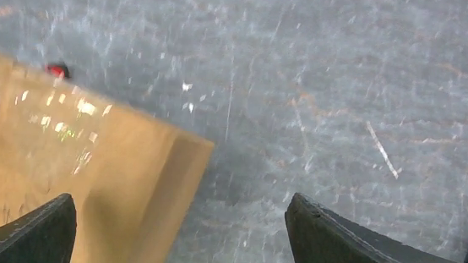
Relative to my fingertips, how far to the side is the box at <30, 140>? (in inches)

2.7 in to the left

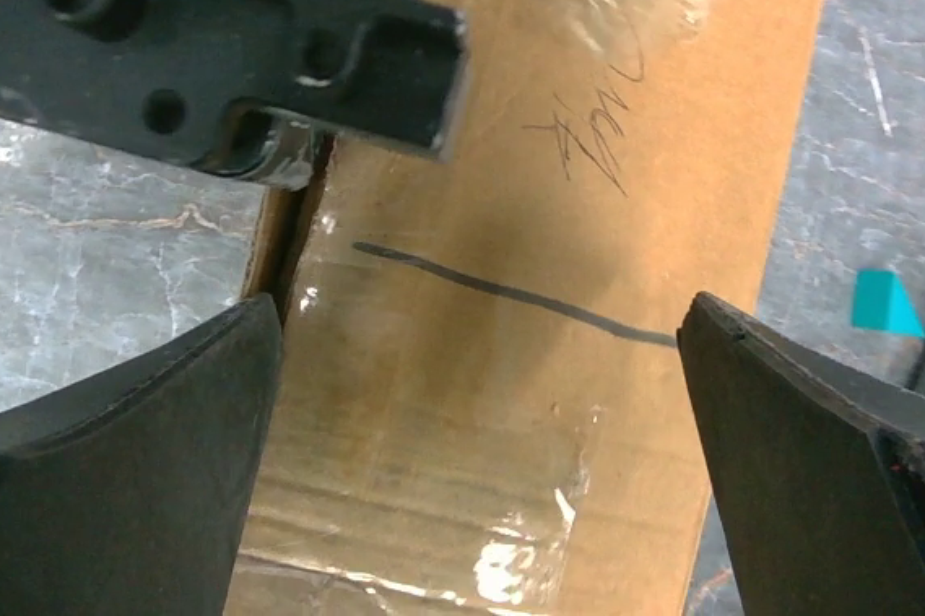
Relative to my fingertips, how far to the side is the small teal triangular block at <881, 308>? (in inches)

9.2 in to the right

